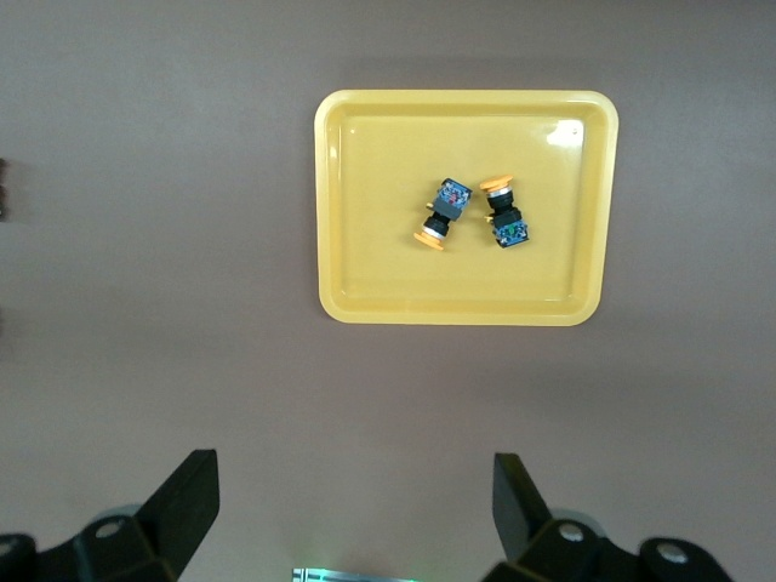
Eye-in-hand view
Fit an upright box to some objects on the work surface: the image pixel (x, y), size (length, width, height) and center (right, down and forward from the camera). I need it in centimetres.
yellow tray: [382, 155]; [33.2, 26.4, 2.6]; [8.5, -9.2, 54.9] cm

